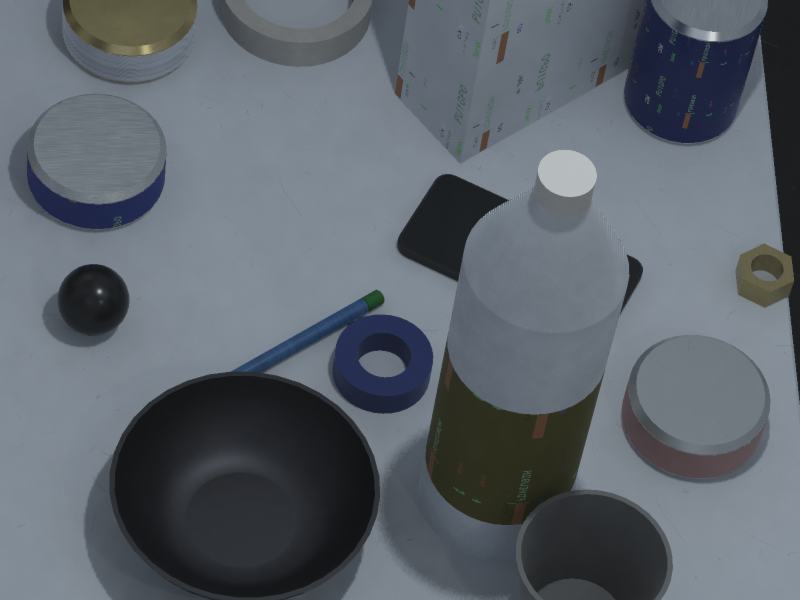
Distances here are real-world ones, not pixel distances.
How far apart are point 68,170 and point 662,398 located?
0.39m

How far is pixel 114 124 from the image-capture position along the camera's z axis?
6.316 ft

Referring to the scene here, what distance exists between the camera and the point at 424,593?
1796 mm

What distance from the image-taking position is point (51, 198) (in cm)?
190.4

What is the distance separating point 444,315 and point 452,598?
198 millimetres

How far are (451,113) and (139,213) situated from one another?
205 millimetres

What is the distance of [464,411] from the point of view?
171.0cm

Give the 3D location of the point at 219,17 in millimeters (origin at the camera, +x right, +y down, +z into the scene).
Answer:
(-117, -183, 2028)

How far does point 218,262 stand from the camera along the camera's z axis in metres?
1.92

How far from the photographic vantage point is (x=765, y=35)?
3.31 m

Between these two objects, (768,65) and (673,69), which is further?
(768,65)

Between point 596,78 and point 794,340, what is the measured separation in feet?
3.67

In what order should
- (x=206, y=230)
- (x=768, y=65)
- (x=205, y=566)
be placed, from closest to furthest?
1. (x=205, y=566)
2. (x=206, y=230)
3. (x=768, y=65)

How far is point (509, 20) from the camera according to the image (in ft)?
6.18

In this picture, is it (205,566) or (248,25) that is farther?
(248,25)

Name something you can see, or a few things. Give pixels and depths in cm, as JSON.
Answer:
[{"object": "ball", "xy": [93, 300], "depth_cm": 184.4}]

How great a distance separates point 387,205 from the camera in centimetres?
195.4

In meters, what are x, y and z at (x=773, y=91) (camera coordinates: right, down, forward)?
(0.389, -0.217, 3.270)
